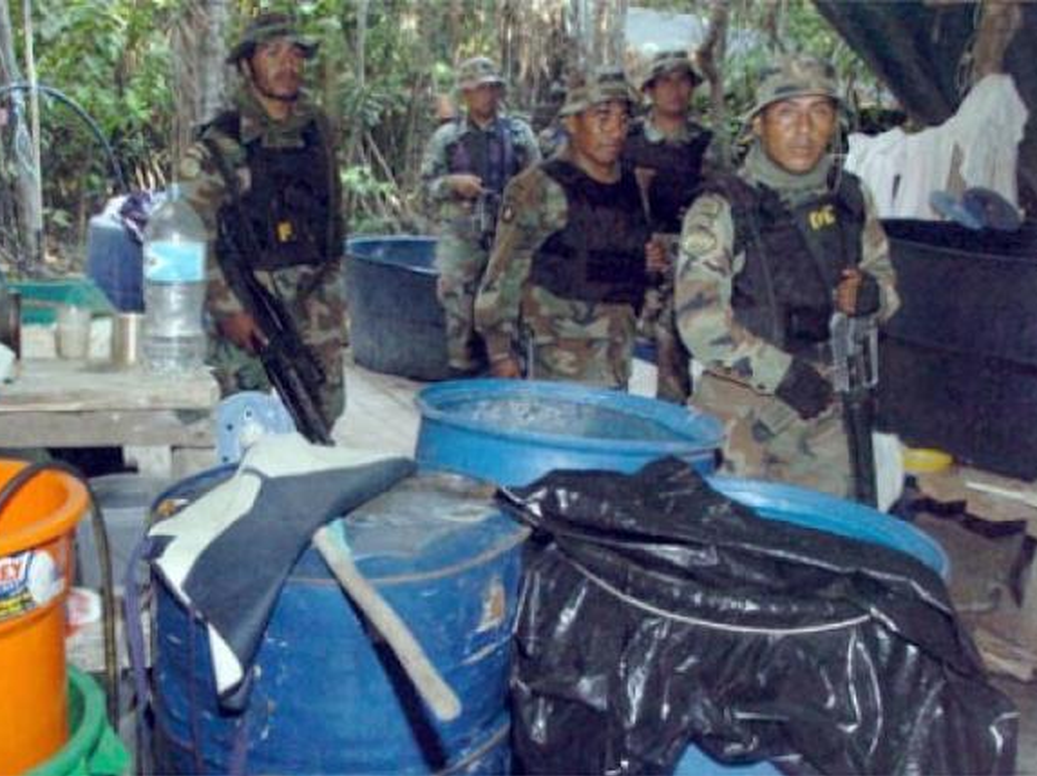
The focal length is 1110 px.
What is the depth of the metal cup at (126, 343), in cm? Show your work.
Edge pixels: (127, 312), (124, 367)
Actual size ≈ 14.0 cm
Apparent size = √((127 - 124)² + (367 - 312)²) = 55 px
Distance from the camera = focal length × actual size / apparent size = 1110 × 14.0 / 55 = 282.5 cm
